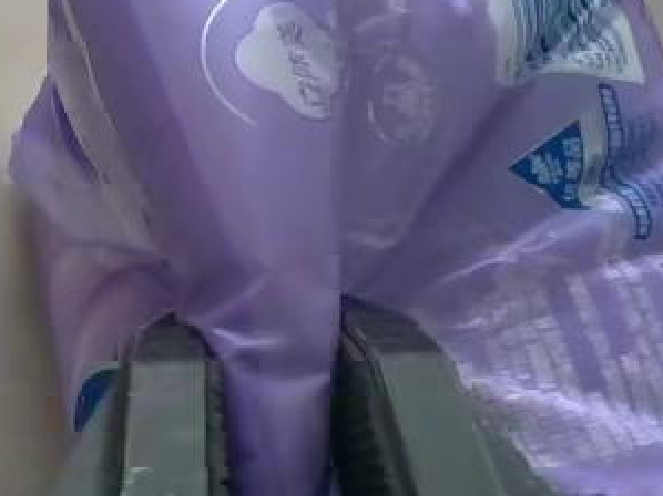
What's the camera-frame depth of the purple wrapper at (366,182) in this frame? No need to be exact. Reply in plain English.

From the lens, the purple wrapper at (366,182) is about 11 centimetres away.

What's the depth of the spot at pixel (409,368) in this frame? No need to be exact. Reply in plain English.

From the lens, the spot at pixel (409,368) is about 8 centimetres away.

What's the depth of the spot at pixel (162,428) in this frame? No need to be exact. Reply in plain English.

From the lens, the spot at pixel (162,428) is about 7 centimetres away.

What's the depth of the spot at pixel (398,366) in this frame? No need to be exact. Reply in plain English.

From the lens, the spot at pixel (398,366) is about 8 centimetres away.

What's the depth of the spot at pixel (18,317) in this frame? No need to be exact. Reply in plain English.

From the lens, the spot at pixel (18,317) is about 14 centimetres away.

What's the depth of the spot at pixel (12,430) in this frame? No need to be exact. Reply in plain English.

From the lens, the spot at pixel (12,430) is about 13 centimetres away.

